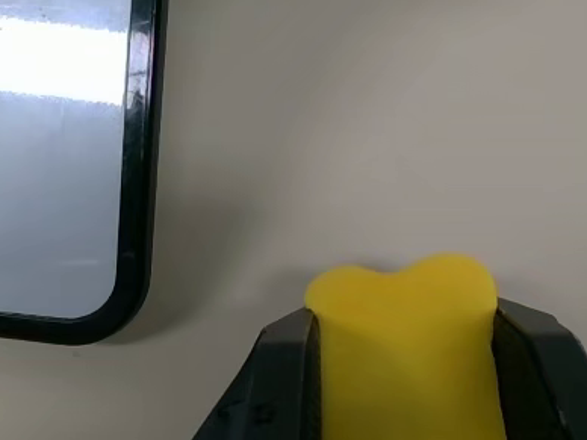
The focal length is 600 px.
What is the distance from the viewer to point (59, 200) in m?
0.10

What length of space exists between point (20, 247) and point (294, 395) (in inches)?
2.38

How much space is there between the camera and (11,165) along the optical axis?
0.10 meters

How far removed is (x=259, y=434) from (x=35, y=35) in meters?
0.08

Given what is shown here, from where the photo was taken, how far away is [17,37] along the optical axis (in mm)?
106

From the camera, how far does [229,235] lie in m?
0.12

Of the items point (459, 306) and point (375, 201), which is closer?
point (459, 306)

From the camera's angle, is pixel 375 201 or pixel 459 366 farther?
pixel 375 201

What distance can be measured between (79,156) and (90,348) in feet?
0.11

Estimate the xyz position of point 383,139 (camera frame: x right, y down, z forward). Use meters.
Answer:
(0.020, -0.017, 0.130)

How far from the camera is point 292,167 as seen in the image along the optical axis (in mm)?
126

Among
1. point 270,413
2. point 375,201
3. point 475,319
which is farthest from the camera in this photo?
point 375,201

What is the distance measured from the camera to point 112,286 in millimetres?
106

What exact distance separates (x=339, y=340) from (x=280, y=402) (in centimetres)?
2.4

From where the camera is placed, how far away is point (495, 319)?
0.09m

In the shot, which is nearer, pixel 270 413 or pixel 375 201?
pixel 270 413

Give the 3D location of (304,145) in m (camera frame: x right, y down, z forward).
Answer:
(0.003, -0.015, 0.128)

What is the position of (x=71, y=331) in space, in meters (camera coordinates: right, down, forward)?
(-0.038, 0.020, 0.105)

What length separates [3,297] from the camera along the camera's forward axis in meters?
0.10

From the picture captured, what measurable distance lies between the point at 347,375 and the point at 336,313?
10 mm

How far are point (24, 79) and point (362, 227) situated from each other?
6.6cm

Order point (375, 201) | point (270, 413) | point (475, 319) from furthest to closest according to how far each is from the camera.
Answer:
point (375, 201) > point (475, 319) > point (270, 413)

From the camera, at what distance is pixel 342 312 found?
0.09 meters
